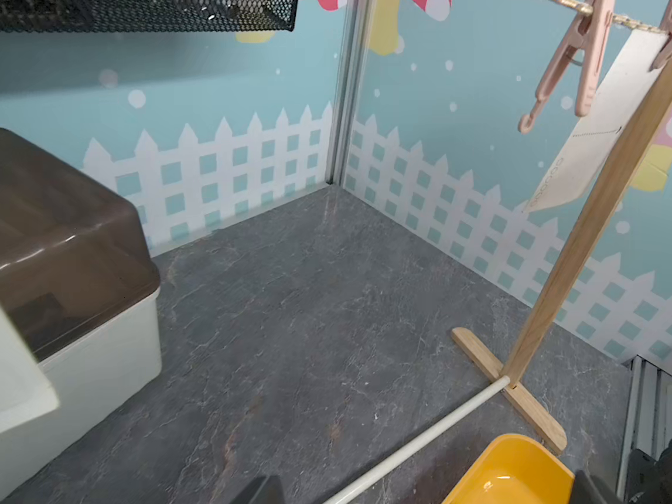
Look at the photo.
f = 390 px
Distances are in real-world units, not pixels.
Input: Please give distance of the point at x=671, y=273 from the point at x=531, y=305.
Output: 25.2 centimeters
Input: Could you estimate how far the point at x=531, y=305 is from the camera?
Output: 73.4 centimeters
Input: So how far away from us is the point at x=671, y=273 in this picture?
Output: 53.9 centimeters
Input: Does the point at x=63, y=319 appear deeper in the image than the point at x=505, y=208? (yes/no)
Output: no
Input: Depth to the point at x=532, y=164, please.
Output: 64.1 centimeters
